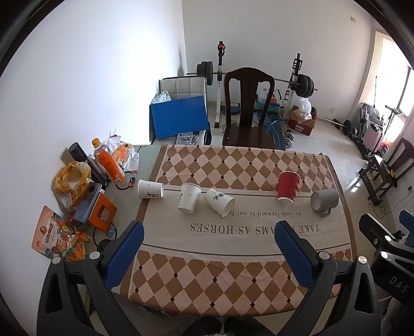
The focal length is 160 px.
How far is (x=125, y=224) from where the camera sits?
516 millimetres

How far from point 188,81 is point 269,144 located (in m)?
0.880

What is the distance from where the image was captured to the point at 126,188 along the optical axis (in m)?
0.614

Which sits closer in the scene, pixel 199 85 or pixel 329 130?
pixel 199 85

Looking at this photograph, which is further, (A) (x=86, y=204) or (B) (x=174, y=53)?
(B) (x=174, y=53)

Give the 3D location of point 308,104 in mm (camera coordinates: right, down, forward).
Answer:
(1341, -950, 1667)

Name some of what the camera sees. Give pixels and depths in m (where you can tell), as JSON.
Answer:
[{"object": "orange drink bottle", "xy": [108, 161], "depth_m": 0.522}, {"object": "checked tablecloth", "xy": [233, 160], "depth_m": 0.688}, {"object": "dark wooden chair", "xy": [247, 108], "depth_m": 1.255}, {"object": "grey mug", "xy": [325, 199], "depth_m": 0.469}, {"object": "snack packet", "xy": [55, 234]}, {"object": "orange box", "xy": [102, 212], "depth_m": 0.464}]

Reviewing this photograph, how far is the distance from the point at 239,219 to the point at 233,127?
1.048 m

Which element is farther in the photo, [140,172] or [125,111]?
[125,111]

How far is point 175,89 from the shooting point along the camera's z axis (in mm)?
1229

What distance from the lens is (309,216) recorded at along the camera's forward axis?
1.678 ft

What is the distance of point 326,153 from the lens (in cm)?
171.4

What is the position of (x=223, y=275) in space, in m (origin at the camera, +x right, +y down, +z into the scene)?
(0.046, 0.304, 0.413)

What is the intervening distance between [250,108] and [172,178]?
3.235 feet

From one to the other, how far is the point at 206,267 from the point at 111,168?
19.77 inches

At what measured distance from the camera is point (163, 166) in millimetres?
680

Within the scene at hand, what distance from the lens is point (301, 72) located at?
1.690m

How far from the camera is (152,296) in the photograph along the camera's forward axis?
36.3cm
